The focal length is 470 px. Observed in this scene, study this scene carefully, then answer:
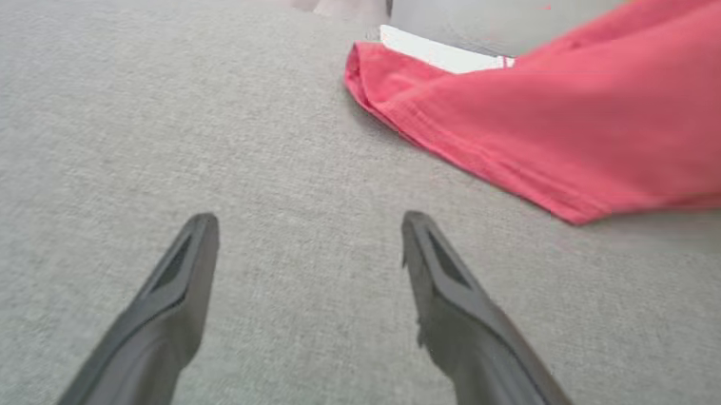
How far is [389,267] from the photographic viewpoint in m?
0.200

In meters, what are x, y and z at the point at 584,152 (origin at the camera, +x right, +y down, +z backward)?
(0.123, -0.027, -0.269)

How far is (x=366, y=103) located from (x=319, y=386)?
17.1cm

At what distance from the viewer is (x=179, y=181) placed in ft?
0.663

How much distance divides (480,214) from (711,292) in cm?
11.7

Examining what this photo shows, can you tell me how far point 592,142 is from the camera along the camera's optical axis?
26.8 cm

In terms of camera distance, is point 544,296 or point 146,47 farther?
point 146,47

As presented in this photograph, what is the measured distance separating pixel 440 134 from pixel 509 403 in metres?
0.214

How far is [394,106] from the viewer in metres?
0.270

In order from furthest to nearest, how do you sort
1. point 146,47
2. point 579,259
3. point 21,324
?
point 146,47
point 579,259
point 21,324

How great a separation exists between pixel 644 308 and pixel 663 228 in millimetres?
70

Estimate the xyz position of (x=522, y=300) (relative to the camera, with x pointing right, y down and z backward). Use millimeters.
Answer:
(68, 42, -206)

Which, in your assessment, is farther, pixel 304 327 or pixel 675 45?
pixel 675 45

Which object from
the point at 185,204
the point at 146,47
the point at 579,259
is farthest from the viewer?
the point at 146,47

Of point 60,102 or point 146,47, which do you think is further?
point 146,47

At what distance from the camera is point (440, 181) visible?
0.822 ft

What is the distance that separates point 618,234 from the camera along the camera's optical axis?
0.255 meters

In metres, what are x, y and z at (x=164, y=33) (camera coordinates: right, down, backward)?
(-0.137, -0.119, -0.311)

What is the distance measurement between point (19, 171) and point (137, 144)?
51mm

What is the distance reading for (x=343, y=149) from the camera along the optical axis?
0.250 meters

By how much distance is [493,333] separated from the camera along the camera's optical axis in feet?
0.261

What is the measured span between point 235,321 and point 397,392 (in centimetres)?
6.2

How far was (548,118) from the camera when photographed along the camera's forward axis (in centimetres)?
26.7
